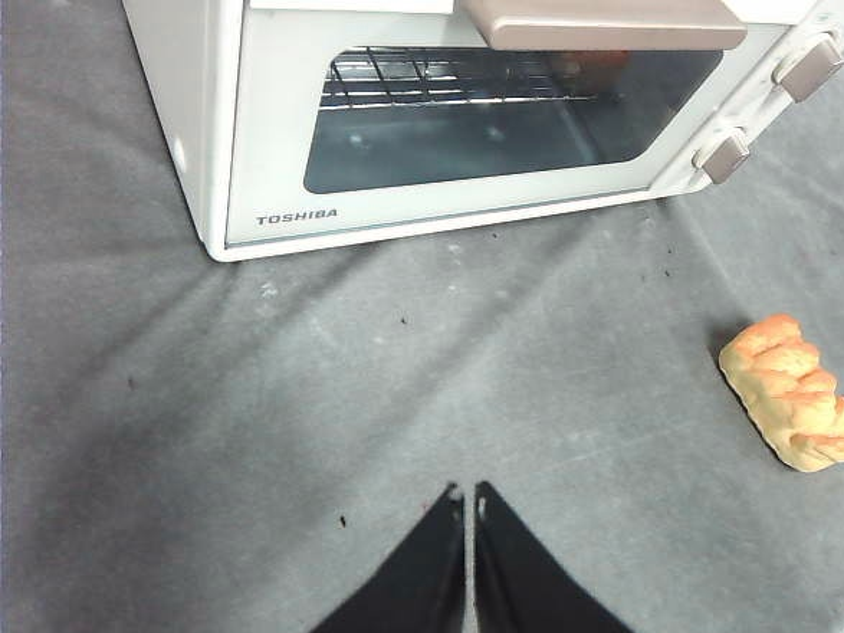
In image terms, is the thin bright metal rack at (453, 79) left of the end effector?
[A] No
[B] Yes
B
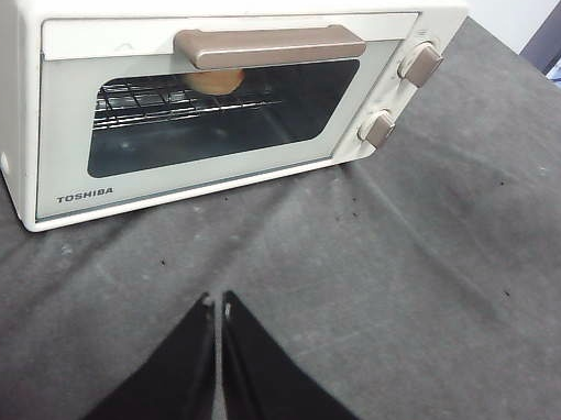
In image terms, is the handle at (268, 46) left of the end effector?
[A] No
[B] Yes
A
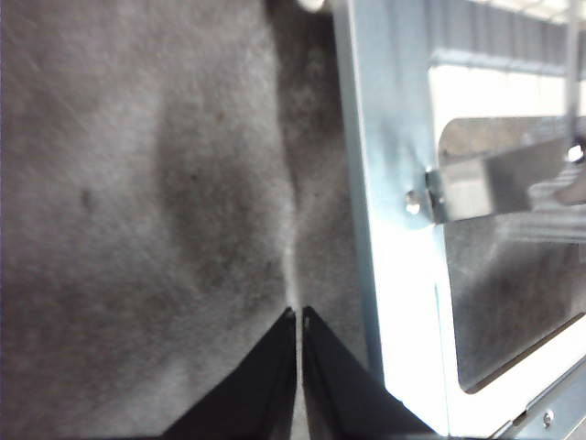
In image terms, is the grey felt-like table cover at (138, 202) left of the end effector?
[A] Yes
[B] No
A
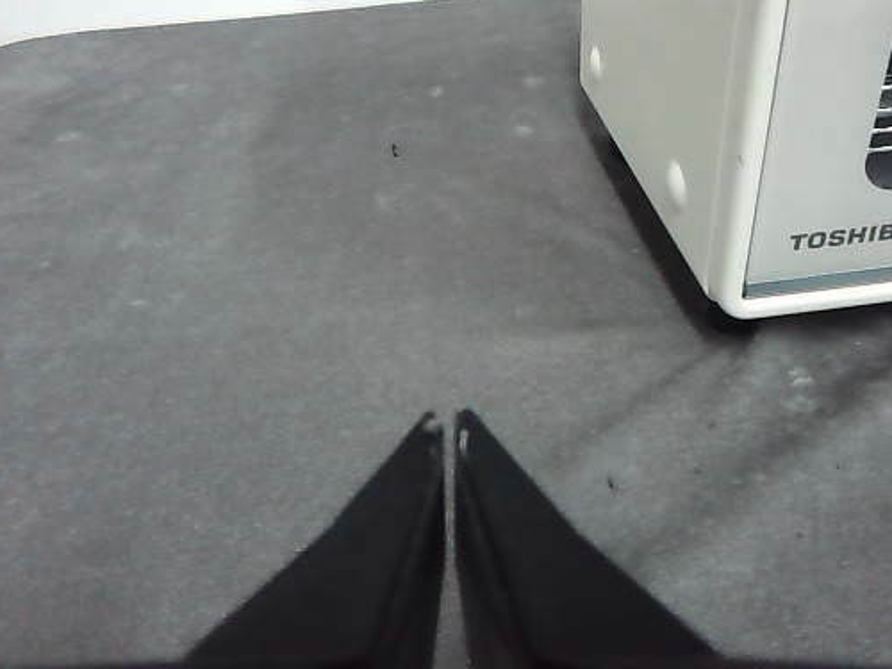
In image terms, is the oven at (669, 27) left of the end effector?
[A] No
[B] Yes
A
